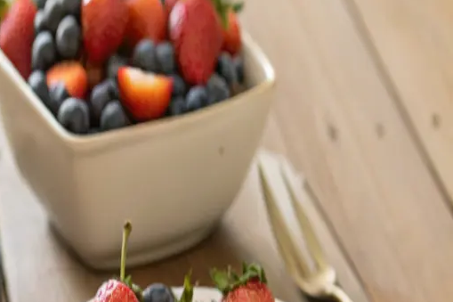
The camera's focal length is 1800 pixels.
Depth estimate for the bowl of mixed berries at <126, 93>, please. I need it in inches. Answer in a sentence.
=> The distance between the lens and the bowl of mixed berries at <126, 93> is 32.9 in.
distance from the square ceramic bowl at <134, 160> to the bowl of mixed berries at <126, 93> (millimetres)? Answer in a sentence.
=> The distance separating the square ceramic bowl at <134, 160> and the bowl of mixed berries at <126, 93> is roughly 32 mm.
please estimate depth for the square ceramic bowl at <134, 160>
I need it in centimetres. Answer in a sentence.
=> The square ceramic bowl at <134, 160> has a depth from the camera of 84.1 cm.
